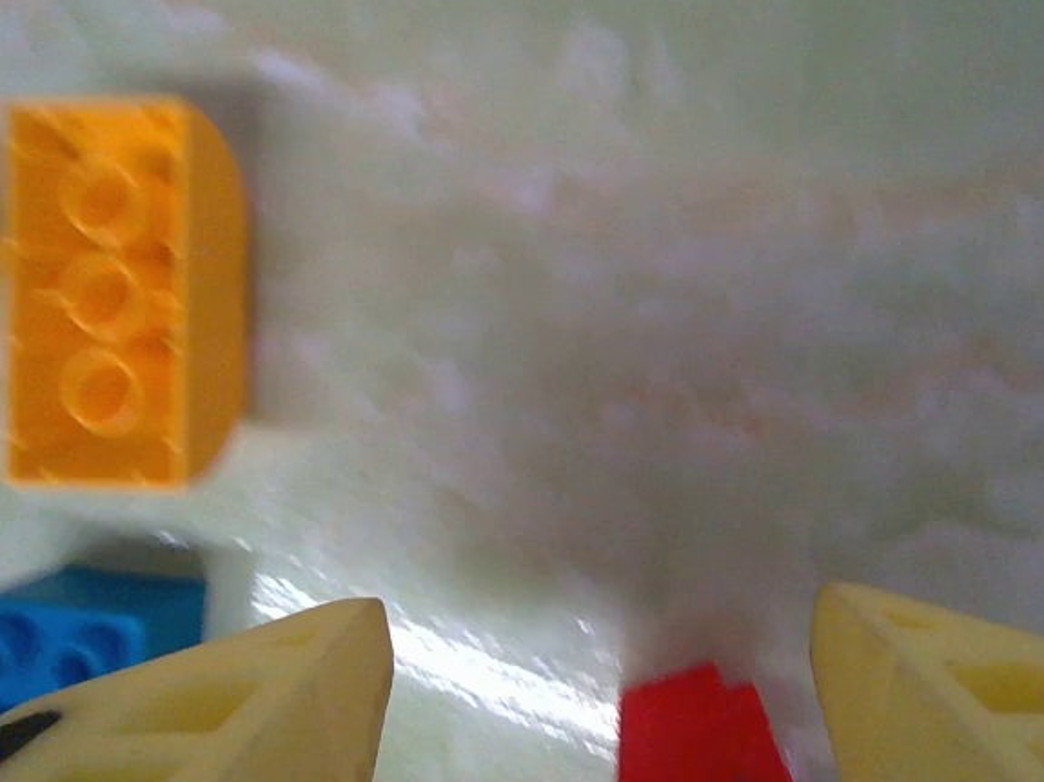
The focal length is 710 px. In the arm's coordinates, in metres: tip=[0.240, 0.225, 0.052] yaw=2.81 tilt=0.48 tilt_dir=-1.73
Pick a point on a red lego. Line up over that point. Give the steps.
Red lego: at (698, 726)
Where the gripper would land: (616, 550)
Gap right in the image ≈ 0.014 m
Gap up in the image ≈ -0.025 m
Image right, in the arm's axes = (cos(yaw), sin(yaw)) = (cos(2.81), sin(2.81)) = (-0.946, 0.326)
Image up, in the arm's axes = (-sin(yaw), cos(yaw)) = (-0.326, -0.946)
Move = gap right × image right + gap up × image up = 0.014 × (-0.946, 0.326) + (-0.025) × (-0.326, -0.946) = (-0.005, 0.028) m
Target = tip + move = (0.240, 0.225) + (-0.005, 0.028) = (0.235, 0.253) m
Length of the move = √((-0.005)² + 0.028²) = 0.028 m
Lined up before moving (within 0.02 m)? 0.028 ≥ 0.02, so no
